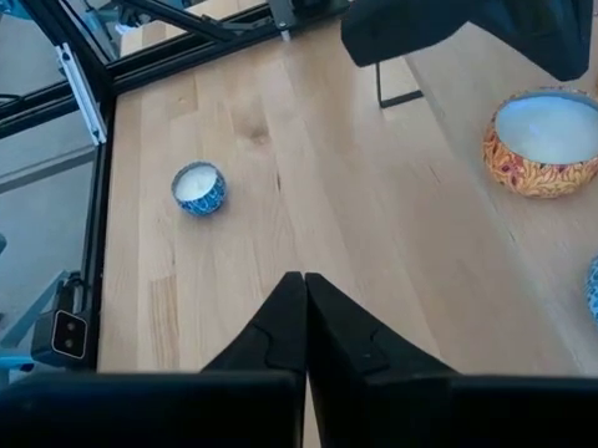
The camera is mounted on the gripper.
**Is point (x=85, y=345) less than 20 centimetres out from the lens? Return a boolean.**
false

